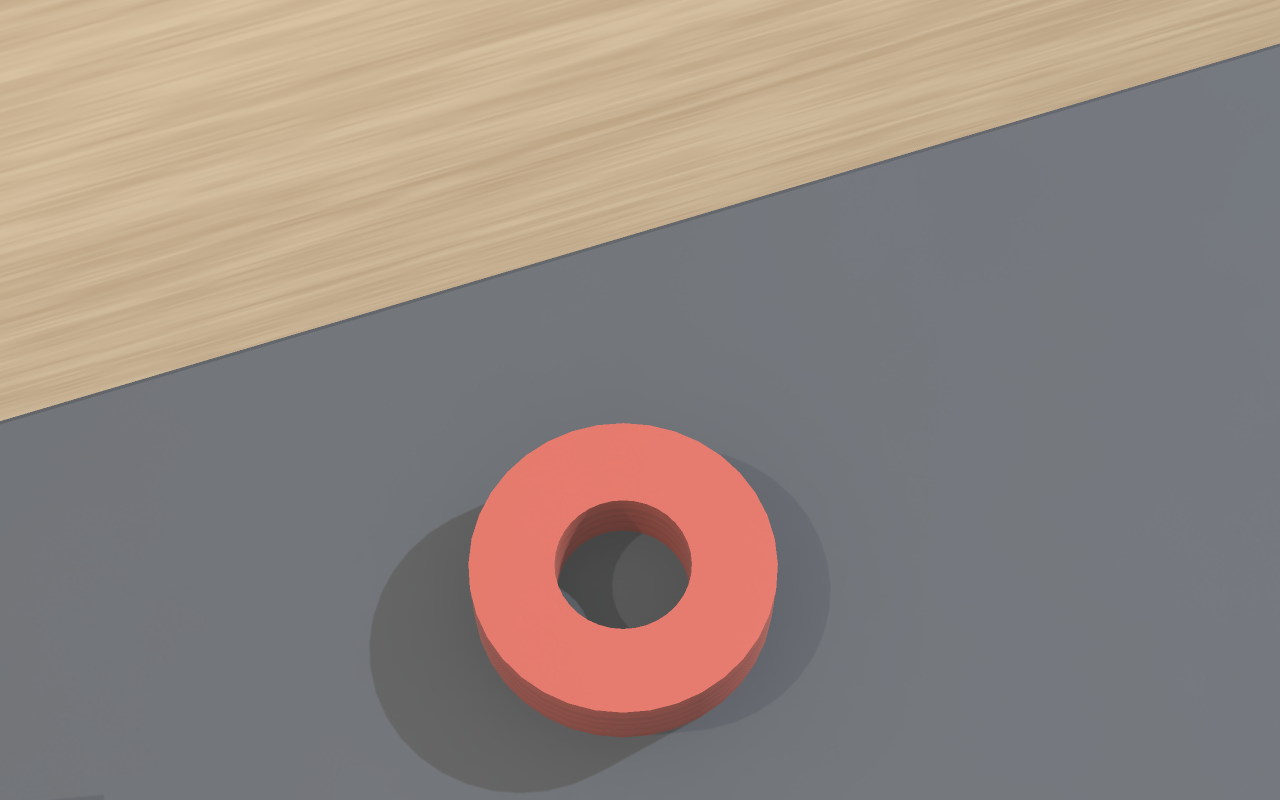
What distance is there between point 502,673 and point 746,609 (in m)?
0.06

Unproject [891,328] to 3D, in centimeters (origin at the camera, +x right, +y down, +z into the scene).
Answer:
(6.4, -1.8, 59.2)

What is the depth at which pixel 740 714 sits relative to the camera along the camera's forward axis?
549 millimetres

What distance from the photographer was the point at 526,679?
1.747 feet

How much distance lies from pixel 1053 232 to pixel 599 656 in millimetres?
169

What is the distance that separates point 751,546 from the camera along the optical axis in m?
0.55

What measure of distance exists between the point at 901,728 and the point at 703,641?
0.172 ft

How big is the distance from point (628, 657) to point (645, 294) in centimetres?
10.5

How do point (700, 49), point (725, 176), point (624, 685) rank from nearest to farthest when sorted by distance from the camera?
point (624, 685) → point (700, 49) → point (725, 176)

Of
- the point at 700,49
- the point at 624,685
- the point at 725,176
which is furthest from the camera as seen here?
the point at 725,176

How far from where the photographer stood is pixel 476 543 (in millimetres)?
547

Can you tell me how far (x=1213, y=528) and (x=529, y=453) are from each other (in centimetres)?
16.7

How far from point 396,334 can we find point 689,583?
106mm

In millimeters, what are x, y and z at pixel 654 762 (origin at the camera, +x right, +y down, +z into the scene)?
(3, 84, 544)

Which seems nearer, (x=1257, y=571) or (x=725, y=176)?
(x=1257, y=571)

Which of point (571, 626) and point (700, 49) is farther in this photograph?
point (700, 49)

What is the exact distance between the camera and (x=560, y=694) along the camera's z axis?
1.742ft

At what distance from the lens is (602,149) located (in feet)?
3.74

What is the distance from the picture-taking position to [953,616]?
560mm

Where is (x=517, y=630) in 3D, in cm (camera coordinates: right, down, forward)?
(-2.8, 5.3, 53.7)

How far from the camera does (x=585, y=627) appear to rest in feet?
1.76

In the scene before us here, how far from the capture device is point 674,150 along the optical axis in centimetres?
116.3

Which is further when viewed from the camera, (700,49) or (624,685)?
(700,49)
